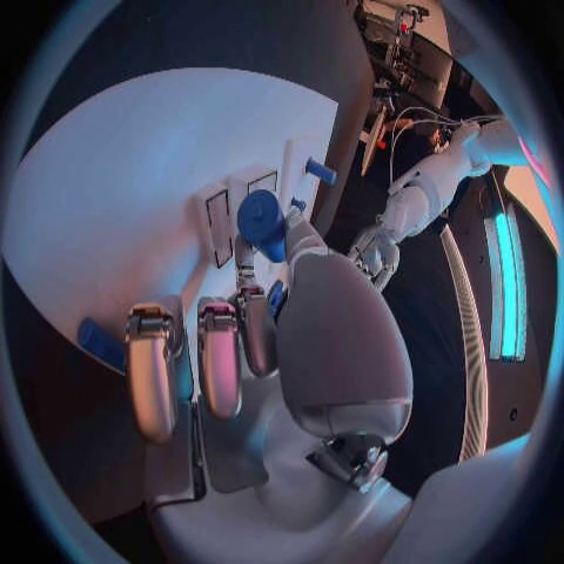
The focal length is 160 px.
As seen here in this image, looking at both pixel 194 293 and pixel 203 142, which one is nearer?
pixel 203 142

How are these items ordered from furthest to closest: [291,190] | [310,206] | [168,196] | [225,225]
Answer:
[310,206]
[291,190]
[225,225]
[168,196]

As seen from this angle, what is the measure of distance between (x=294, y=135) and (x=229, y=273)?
148 mm

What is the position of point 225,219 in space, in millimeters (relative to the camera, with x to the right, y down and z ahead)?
(-41, -38, 114)

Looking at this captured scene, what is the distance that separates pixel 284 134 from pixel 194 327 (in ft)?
0.623

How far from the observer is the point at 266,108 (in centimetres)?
10.4

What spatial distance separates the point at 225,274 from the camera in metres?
0.166

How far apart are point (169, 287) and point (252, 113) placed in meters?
0.127

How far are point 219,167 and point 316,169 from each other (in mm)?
147

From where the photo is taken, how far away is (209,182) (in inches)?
3.92

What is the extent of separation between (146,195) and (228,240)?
2.87 inches

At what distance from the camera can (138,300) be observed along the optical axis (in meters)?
0.084

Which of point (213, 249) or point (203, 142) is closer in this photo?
point (203, 142)

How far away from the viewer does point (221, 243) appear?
12.4 centimetres

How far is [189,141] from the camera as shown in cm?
7.2

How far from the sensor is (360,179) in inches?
66.49

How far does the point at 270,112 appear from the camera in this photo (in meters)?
0.110

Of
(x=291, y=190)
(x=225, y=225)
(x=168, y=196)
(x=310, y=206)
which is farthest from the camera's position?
(x=310, y=206)

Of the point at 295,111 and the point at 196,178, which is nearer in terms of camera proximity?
the point at 196,178

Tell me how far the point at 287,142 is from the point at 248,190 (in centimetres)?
8.3

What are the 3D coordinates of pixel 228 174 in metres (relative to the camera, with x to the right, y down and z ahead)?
(-0.039, -0.067, 0.110)

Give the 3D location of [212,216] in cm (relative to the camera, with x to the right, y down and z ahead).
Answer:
(-4.7, -3.6, 10.2)

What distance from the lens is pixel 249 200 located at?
0.110m
